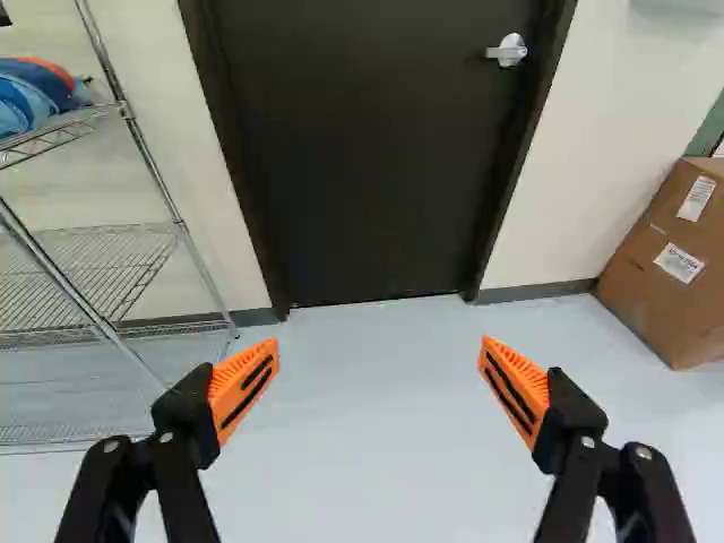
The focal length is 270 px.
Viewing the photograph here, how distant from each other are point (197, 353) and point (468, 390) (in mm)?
1096

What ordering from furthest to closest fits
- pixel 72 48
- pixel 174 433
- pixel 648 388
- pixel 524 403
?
pixel 648 388 → pixel 72 48 → pixel 524 403 → pixel 174 433

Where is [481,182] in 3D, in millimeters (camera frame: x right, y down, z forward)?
(430, -387, 1048)

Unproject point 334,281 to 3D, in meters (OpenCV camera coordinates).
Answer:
(-0.171, -0.005, 1.264)

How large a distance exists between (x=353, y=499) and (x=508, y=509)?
439mm

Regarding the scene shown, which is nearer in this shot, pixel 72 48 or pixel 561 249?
pixel 72 48

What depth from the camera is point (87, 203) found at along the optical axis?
2.804 ft

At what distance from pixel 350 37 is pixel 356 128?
22.0cm

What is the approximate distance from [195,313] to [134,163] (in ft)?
2.096

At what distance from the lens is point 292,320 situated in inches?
49.65

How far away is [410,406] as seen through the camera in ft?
3.136

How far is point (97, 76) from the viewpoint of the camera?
2.256 feet

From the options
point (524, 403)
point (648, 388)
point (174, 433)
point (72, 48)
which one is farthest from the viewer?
point (648, 388)

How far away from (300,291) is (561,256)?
1247 mm

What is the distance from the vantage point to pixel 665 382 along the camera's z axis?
3.435 ft

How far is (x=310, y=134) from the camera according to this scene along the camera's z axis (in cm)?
86.0

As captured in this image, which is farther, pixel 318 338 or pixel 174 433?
pixel 318 338

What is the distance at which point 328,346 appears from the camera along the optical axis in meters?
1.143

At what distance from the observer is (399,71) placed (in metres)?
0.784

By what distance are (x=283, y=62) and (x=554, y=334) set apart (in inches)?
57.35

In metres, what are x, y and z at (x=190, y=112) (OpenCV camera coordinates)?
(-0.515, -0.485, 0.764)

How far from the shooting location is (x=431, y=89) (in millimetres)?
825
